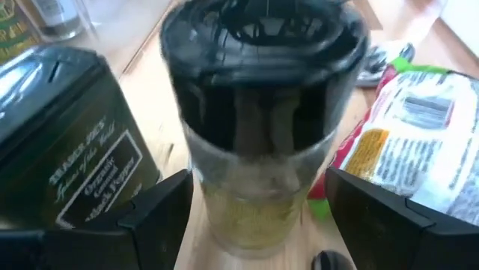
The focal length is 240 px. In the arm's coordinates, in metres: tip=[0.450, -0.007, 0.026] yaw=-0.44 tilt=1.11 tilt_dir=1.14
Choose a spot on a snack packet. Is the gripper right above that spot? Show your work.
Snack packet: at (409, 148)
Spot straight below the gripper: (263, 179)
Gap right in the picture ≈ 0.068 m
Gap up in the picture ≈ 0.011 m
Picture right, in the arm's axes = (cos(yaw), sin(yaw)) = (cos(-0.44), sin(-0.44)) = (0.905, -0.426)
Picture up, in the arm's axes = (-sin(yaw), cos(yaw)) = (0.426, 0.905)
Move = gap right * picture right + gap up * picture up = 0.068 * (0.905, -0.426) + 0.011 * (0.426, 0.905) = (0.066, -0.019) m
Goal = tip + move = (0.450, -0.007) + (0.066, -0.019) = (0.516, -0.026) m
Length of the move = sqrt(0.066^2 + (-0.019)^2) = 0.069 m
Lined up (within 0.02 m)? 0.069 >= 0.02, so no
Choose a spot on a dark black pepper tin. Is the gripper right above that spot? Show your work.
Dark black pepper tin: at (77, 163)
Spot straight below the gripper: (263, 179)
Gap right in the picture ≈ -0.066 m
Gap up in the picture ≈ -0.010 m (as if seen from straight overhead; perspective puts the point's pixel above the landing spot)
Picture right, in the arm's axes = (cos(yaw), sin(yaw)) = (cos(-0.44), sin(-0.44)) = (0.905, -0.426)
Picture up, in the arm's axes = (-sin(yaw), cos(yaw)) = (0.426, 0.905)
Move = gap right * picture right + gap up * picture up = -0.066 * (0.905, -0.426) + (-0.010) * (0.426, 0.905) = (-0.064, 0.019) m
Goal = tip + move = (0.450, -0.007) + (-0.064, 0.019) = (0.386, 0.012) m
Length of the move = sqrt((-0.064)^2 + 0.019^2) = 0.067 m
Lined up (within 0.02 m)? 0.067 >= 0.02, so no
